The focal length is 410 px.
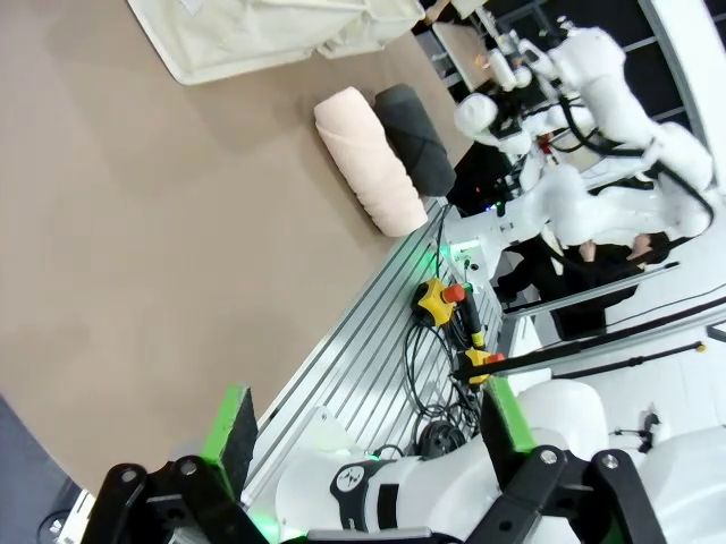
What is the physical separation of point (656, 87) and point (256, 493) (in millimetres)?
4698

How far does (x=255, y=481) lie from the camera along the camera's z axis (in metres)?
0.47

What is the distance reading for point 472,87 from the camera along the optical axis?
5.702ft

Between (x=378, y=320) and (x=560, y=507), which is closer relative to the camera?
(x=560, y=507)

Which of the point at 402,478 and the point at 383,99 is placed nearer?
the point at 402,478

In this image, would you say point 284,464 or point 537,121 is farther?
point 537,121

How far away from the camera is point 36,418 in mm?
206

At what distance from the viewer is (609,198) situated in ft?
2.80

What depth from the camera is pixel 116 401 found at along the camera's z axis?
0.847 feet

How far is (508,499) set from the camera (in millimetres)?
78

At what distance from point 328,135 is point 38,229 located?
378mm

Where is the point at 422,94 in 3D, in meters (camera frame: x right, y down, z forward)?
(0.144, -0.440, 0.913)

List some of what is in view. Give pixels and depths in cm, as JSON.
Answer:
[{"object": "basket", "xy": [261, 30], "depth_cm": 36.4}, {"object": "cream towel", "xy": [363, 160], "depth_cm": 52.1}, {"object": "dark grey towel", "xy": [413, 136], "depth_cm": 65.6}]

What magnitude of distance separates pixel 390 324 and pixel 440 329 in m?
0.19

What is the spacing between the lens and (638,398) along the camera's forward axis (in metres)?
2.42

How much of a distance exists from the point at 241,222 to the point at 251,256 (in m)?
0.04

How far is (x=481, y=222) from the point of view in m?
1.05

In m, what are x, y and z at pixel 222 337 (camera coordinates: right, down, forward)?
(-0.124, 0.052, 0.349)
